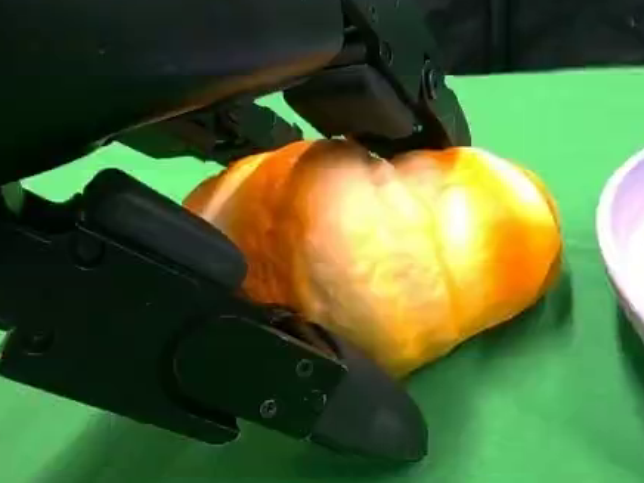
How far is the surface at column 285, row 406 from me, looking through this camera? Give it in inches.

~3.8 inches

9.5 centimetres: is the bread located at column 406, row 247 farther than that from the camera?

yes

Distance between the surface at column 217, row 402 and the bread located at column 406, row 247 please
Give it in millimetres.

~51 millimetres

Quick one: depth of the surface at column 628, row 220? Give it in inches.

~5.9 inches

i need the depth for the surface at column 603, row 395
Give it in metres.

~0.120 metres

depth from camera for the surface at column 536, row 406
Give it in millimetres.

~121 millimetres

